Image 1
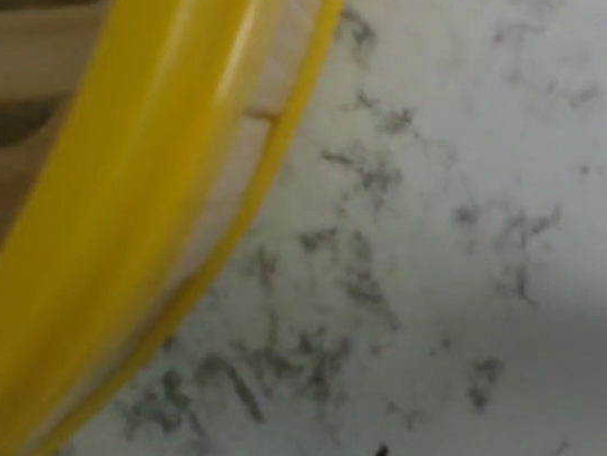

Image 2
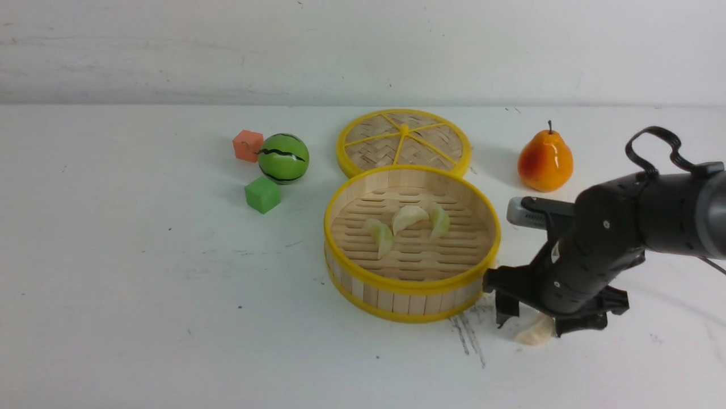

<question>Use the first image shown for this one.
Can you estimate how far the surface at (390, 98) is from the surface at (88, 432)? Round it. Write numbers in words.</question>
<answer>six centimetres</answer>
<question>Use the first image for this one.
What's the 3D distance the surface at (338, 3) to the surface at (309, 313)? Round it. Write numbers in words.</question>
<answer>four centimetres</answer>
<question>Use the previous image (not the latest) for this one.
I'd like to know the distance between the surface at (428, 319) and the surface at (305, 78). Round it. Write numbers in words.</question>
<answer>three centimetres</answer>
